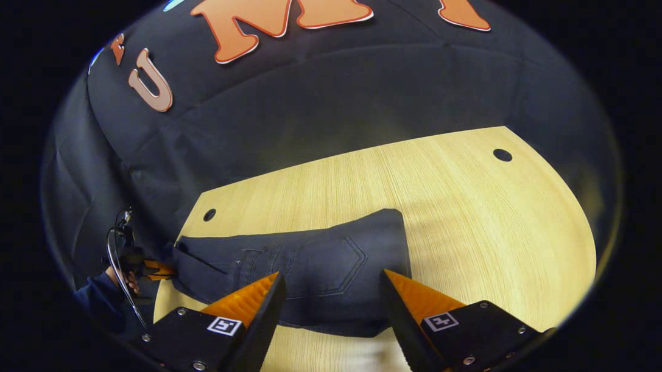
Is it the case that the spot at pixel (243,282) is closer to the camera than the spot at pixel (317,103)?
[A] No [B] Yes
B
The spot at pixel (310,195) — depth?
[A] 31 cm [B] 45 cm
B
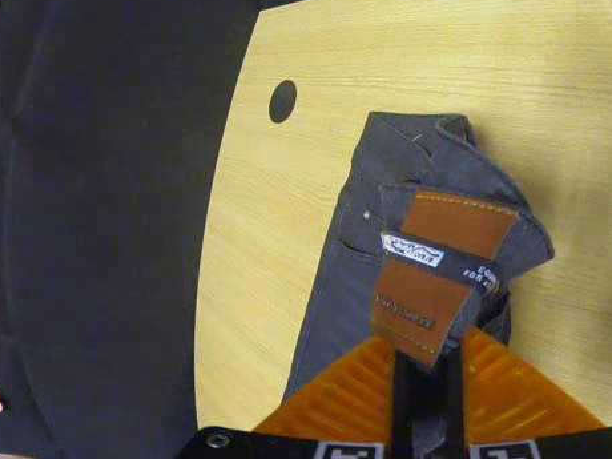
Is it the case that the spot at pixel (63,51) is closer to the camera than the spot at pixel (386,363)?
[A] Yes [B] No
B
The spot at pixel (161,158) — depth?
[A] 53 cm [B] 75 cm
A
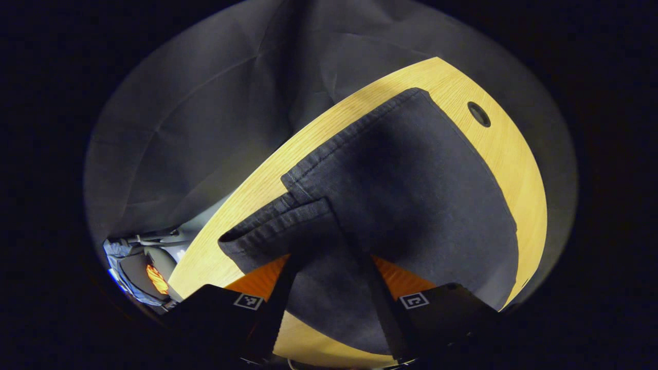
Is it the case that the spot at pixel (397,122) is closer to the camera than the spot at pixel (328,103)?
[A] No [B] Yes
B
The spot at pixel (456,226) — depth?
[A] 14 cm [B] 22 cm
A
